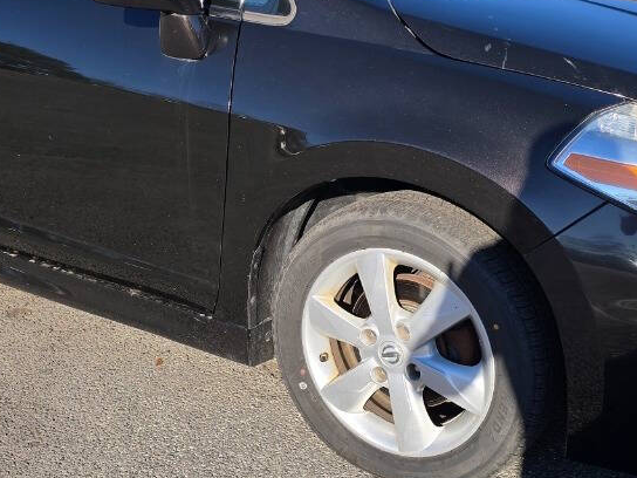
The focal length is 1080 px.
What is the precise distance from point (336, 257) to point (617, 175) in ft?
2.34

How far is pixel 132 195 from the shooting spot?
9.76 ft

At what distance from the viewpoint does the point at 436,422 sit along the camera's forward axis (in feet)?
9.04

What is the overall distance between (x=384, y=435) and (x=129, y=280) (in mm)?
869

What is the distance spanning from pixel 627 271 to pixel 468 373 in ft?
1.55

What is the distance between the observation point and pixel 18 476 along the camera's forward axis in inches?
111

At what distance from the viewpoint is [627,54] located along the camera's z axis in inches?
102

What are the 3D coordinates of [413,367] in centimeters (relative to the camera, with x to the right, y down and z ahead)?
(23, 32, 267)

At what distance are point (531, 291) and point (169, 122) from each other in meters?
1.04

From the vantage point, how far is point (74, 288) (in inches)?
127

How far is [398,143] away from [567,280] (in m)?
0.50

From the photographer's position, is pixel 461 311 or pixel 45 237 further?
pixel 45 237

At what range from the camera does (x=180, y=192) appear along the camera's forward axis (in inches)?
114

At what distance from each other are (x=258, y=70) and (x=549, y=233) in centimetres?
86

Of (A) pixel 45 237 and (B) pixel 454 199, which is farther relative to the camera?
(A) pixel 45 237

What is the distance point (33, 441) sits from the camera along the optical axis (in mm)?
3009

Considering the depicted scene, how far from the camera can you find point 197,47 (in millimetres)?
2790

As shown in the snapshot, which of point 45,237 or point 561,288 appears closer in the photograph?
point 561,288

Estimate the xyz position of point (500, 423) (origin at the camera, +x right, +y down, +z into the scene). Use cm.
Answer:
(43, 43, 255)

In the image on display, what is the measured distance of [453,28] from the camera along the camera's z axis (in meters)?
2.61

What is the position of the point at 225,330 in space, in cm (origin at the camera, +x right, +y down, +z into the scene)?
(-26, 25, 295)
